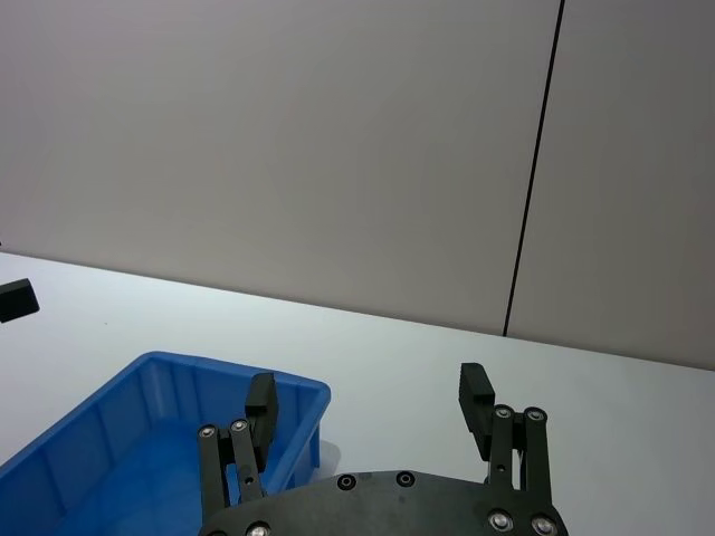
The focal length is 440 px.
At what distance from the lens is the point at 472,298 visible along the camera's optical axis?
565 mm

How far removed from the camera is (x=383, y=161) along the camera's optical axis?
53.5cm

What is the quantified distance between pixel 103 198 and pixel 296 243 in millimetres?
325

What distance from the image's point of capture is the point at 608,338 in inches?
20.86

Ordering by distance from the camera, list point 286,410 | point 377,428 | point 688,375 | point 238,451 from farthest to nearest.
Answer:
1. point 688,375
2. point 377,428
3. point 286,410
4. point 238,451

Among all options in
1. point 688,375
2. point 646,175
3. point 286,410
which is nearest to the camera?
point 286,410

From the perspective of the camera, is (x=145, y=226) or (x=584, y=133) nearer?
(x=584, y=133)

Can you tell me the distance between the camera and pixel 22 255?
0.780 meters

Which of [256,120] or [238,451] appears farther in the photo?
[256,120]

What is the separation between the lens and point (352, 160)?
1.793 ft

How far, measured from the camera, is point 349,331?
0.568m

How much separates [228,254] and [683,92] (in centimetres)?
57.4

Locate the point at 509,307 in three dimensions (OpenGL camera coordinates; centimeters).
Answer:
(19.5, -5.0, -55.6)

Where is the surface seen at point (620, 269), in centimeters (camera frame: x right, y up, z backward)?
(30.0, -0.1, -49.5)

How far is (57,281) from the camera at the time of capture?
2.207 feet

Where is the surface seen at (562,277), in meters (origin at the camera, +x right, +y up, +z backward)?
(0.245, -0.011, -0.519)

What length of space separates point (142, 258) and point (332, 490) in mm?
693

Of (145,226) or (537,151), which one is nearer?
(537,151)

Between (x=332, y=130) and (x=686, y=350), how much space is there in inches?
19.33

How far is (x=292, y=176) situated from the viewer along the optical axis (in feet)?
1.899

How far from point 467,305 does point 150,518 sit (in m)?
0.411

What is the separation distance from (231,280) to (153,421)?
29.6 cm

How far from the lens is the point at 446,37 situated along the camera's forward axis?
0.466 meters
